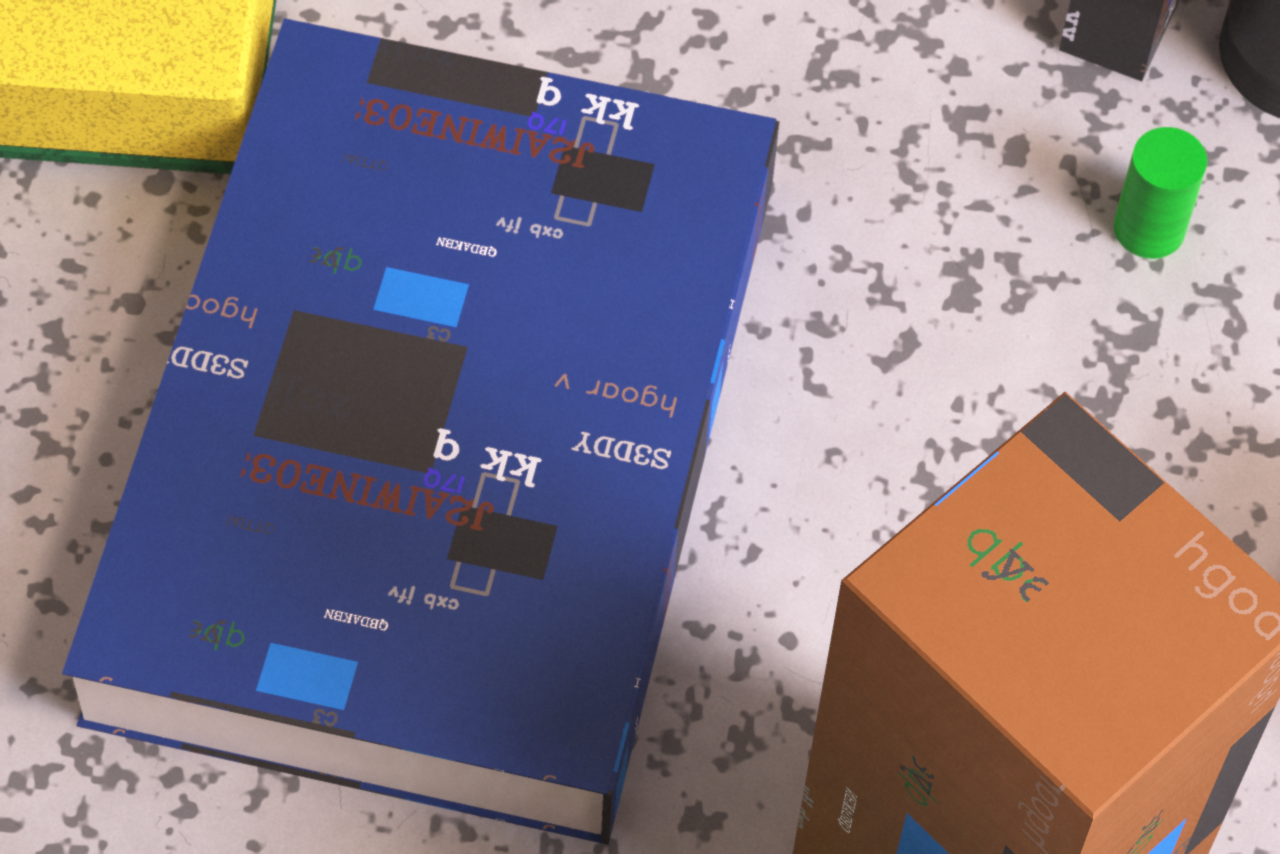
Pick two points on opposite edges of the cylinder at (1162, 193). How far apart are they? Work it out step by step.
Actual size: about 2.0 cm
Edge pixels: (1125, 182), (1194, 203)
Size in pixels = sqrt((1194 - 1125)^2 + (203 - 182)^2) = 72 px
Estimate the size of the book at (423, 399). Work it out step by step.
Actual size: about 21.0 cm
Edge pixels: (329, 782), (507, 64)
Size in pixels = sqrt((507 - 329)^2 + (782 - 64)^2) = 740 px
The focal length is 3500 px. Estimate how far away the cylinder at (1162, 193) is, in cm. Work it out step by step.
Depth = focal length * actual size / size in pixels = 3500 * 2.0 / 72 = 97.2 cm
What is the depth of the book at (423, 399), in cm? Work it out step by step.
Depth = focal length * actual size / size in pixels = 3500 * 21.0 / 740 = 99.3 cm
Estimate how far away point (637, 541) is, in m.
0.910
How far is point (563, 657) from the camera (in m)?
0.894
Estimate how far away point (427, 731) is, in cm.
88.3
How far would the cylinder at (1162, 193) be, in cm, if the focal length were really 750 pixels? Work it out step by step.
Depth = focal length * actual size / size in pixels = 750 * 2.0 / 72 = 20.8 cm
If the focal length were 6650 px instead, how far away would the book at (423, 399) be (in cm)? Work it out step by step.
Depth = focal length * actual size / size in pixels = 6650 * 21.0 / 740 = 188.7 cm
